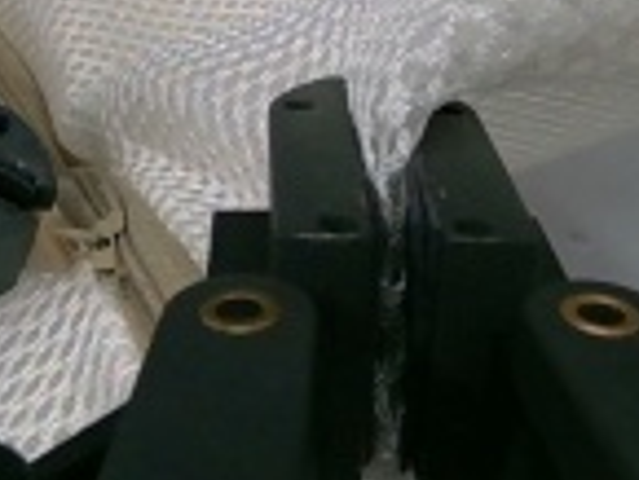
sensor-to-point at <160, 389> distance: 6.5 centimeters
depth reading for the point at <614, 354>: 6.9 centimeters
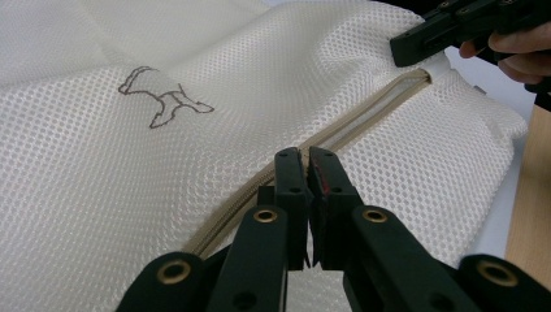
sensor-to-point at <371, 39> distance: 23.3 centimeters
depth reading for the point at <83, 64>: 25.3 centimeters
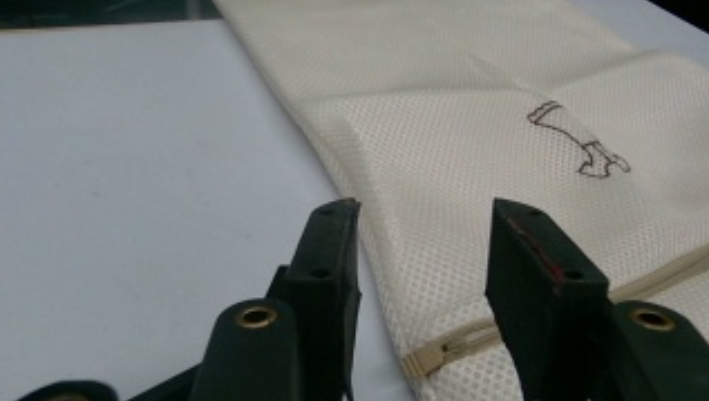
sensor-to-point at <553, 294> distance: 7.3 centimeters
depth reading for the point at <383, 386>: 19.9 centimeters
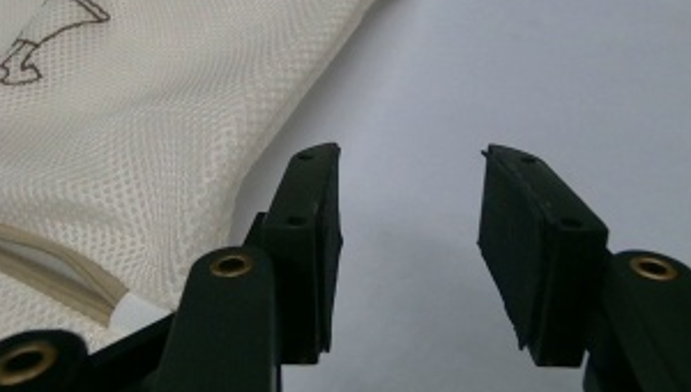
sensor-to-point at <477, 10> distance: 24.8 centimeters
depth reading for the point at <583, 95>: 20.6 centimeters
